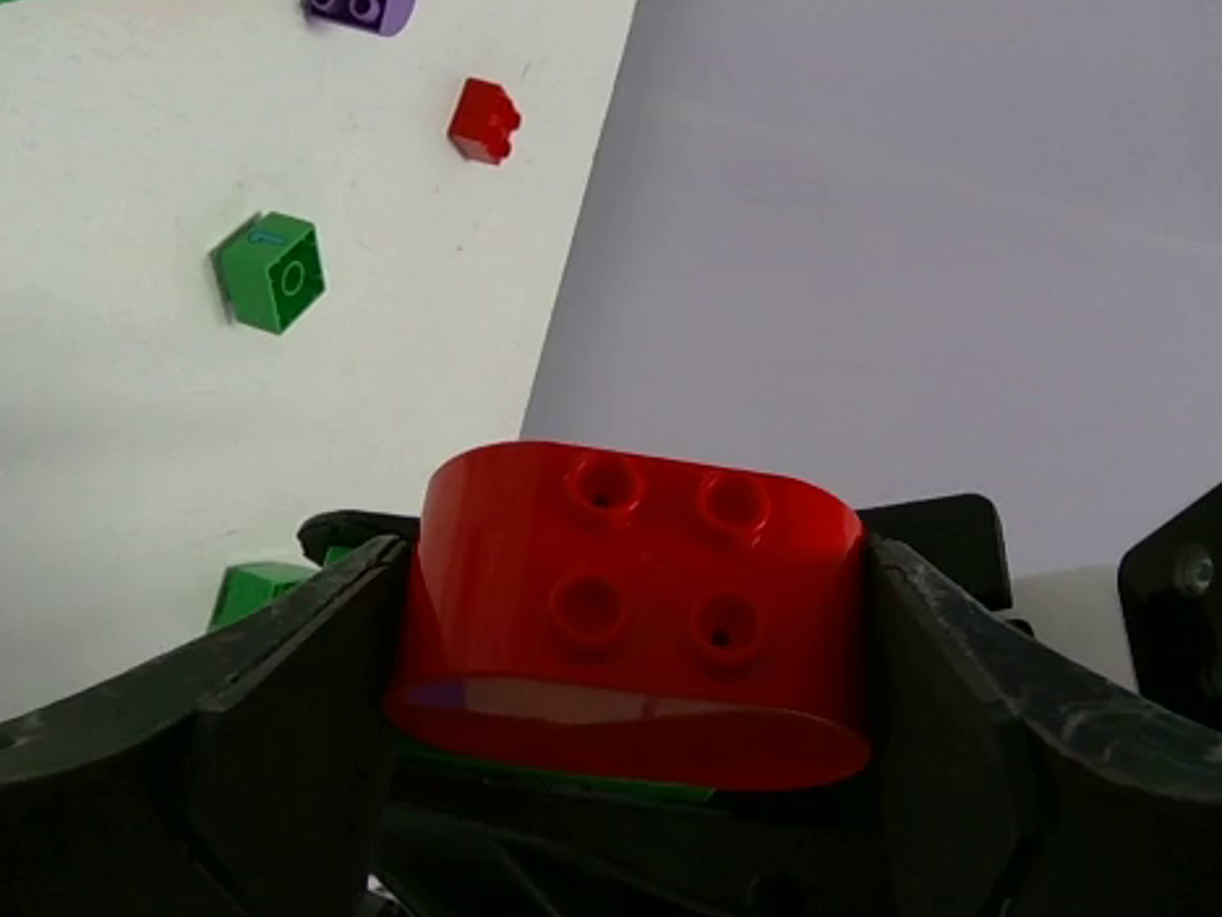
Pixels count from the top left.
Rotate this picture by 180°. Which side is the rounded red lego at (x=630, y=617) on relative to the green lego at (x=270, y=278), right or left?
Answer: Left
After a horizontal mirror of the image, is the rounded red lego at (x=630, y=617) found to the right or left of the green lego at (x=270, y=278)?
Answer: Left
